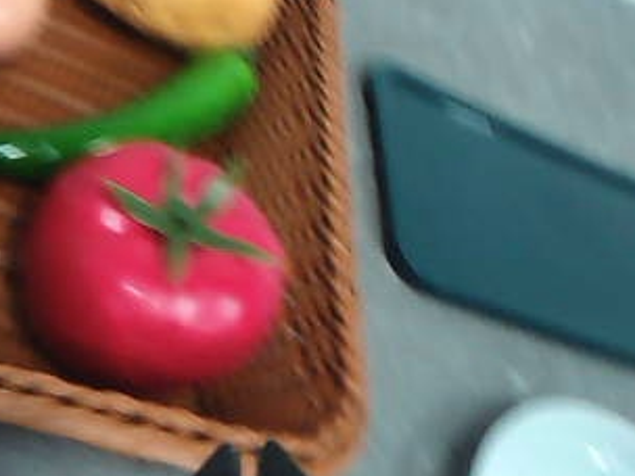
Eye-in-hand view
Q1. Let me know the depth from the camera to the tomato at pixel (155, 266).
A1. 27.1 cm.

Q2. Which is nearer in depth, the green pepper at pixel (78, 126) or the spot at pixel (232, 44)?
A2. I'd say the green pepper at pixel (78, 126).

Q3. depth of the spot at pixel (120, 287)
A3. Looks like 26.7 cm.

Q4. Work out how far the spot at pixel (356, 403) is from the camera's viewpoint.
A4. Close to 30.0 cm.

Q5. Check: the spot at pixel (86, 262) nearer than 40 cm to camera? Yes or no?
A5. Yes

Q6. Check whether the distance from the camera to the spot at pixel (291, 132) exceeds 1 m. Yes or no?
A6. No

